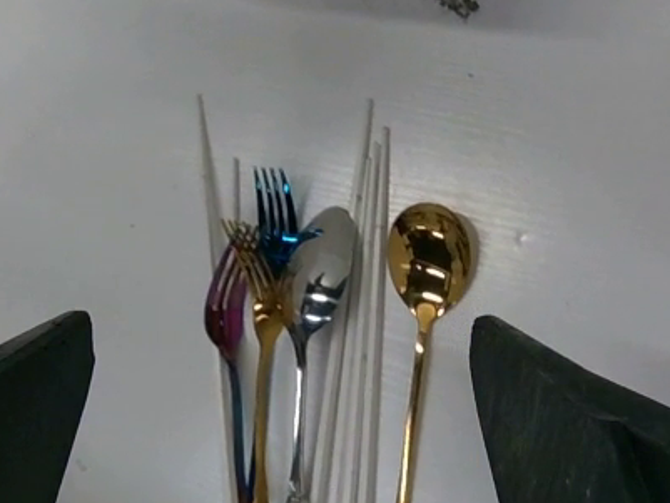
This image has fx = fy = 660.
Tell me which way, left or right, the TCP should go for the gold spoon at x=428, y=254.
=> Right
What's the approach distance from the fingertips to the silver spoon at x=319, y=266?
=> ~12.9 cm
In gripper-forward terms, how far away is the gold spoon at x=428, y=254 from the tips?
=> ~10.7 cm
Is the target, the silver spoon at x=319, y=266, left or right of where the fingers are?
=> Right
